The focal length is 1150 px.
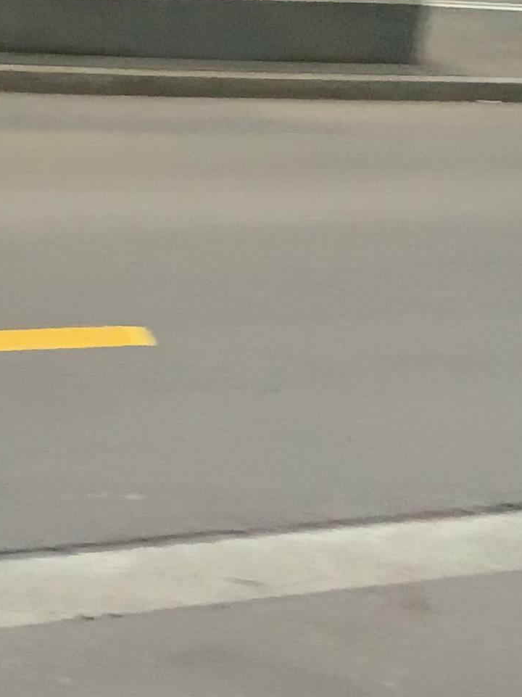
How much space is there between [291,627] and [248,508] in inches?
23.5

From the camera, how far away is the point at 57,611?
7.40 feet

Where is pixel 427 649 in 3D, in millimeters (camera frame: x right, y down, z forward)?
(331, 597, 2276)

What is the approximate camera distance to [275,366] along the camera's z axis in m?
3.67

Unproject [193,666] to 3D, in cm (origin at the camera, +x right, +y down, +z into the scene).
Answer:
(-13, 60, 214)

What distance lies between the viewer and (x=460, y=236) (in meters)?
5.07

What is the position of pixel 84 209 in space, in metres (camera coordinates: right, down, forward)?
(-0.73, -0.58, 4.82)

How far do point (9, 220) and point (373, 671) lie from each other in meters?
2.94

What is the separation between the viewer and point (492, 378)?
377 cm

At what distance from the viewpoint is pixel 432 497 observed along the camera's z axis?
299 cm

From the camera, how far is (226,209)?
5.00 meters

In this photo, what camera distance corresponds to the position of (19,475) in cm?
289

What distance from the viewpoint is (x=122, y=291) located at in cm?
408

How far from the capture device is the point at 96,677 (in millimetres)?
2069
